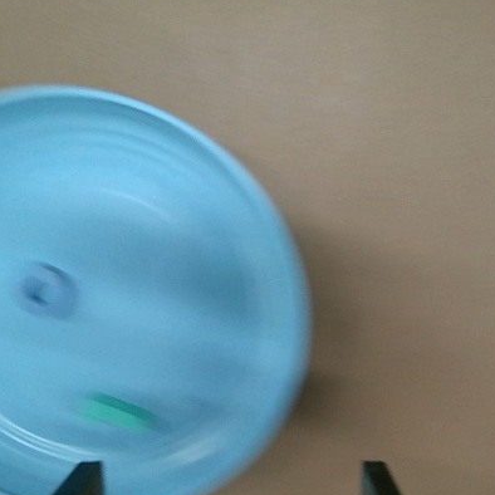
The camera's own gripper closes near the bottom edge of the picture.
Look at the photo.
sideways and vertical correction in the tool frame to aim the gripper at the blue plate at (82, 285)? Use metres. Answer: Shift 0.076 m left and 0.059 m up.
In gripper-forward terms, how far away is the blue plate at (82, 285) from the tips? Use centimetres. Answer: 7.1 cm.
